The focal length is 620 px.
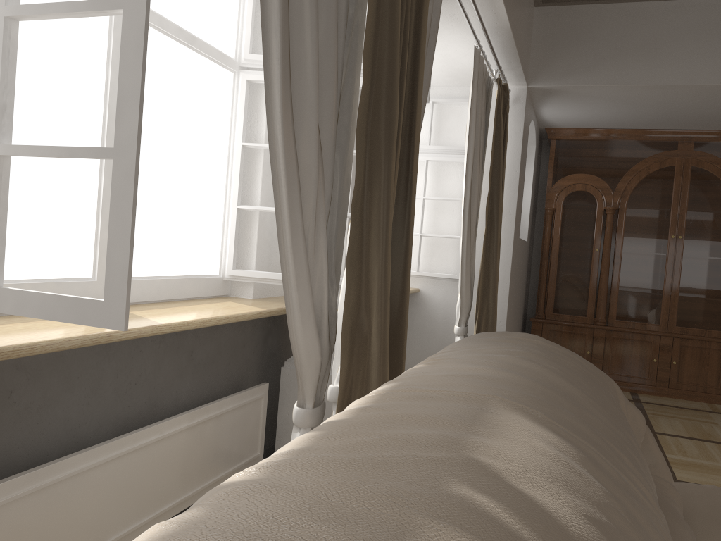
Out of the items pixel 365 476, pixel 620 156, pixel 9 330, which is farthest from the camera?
pixel 620 156

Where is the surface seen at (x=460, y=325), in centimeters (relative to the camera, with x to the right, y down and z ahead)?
(64, 35, 399)

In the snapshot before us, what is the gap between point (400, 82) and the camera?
1912 mm

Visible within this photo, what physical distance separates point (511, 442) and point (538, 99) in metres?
4.56

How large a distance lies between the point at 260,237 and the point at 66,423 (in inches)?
48.2

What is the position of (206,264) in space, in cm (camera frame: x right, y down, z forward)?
(-67, -3, 274)

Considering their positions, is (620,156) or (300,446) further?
(620,156)

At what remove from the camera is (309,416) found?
1695 millimetres

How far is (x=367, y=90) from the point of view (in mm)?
1639

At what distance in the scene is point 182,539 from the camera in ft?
1.19

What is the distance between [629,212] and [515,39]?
103 inches

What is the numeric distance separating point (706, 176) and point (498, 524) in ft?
18.9

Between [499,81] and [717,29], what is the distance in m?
1.48

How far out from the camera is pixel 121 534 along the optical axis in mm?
1896

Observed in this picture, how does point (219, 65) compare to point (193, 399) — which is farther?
point (219, 65)

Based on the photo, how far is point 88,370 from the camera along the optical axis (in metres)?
1.87

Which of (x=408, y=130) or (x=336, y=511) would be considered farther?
(x=408, y=130)

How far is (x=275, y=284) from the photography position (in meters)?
2.98

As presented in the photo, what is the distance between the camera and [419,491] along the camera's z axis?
440 mm

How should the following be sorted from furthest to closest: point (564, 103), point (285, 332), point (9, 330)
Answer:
point (564, 103) → point (285, 332) → point (9, 330)

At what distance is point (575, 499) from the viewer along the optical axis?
53cm

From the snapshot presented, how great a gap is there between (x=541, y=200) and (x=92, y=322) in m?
5.70

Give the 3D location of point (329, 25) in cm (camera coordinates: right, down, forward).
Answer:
(-8, -59, 150)
